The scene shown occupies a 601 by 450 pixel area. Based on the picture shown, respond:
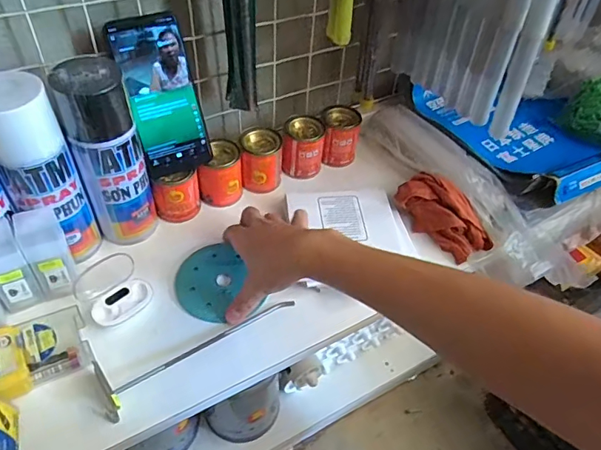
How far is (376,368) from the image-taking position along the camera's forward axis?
0.769 metres

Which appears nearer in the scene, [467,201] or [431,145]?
[467,201]

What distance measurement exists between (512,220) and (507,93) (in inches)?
5.98

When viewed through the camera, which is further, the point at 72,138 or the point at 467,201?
the point at 467,201

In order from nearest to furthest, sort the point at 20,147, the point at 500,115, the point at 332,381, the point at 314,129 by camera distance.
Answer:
1. the point at 20,147
2. the point at 500,115
3. the point at 314,129
4. the point at 332,381

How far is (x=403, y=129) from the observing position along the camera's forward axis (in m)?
0.676

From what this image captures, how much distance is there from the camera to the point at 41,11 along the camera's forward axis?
44.8cm

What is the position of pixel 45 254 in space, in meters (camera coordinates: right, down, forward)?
(-0.244, 0.028, 0.450)

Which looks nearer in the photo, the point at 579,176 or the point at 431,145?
the point at 579,176

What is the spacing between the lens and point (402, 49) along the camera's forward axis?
0.639 m

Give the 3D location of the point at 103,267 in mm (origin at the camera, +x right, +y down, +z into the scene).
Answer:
(-227, 49, 541)

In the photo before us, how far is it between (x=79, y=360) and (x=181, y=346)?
0.094 meters

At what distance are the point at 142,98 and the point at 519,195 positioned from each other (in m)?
0.457

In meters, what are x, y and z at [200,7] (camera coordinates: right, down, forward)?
(-0.113, -0.245, 0.530)

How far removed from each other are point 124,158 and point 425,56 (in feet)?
1.295

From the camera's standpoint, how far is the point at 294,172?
64.0 cm

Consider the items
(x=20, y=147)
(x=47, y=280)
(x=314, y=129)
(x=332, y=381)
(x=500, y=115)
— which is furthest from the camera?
(x=332, y=381)

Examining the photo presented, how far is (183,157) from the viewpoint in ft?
1.756

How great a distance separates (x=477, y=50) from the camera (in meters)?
0.532

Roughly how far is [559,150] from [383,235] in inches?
11.94

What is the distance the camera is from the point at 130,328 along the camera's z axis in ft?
1.553

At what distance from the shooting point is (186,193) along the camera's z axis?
1.822 feet

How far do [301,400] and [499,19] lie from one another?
0.604 meters
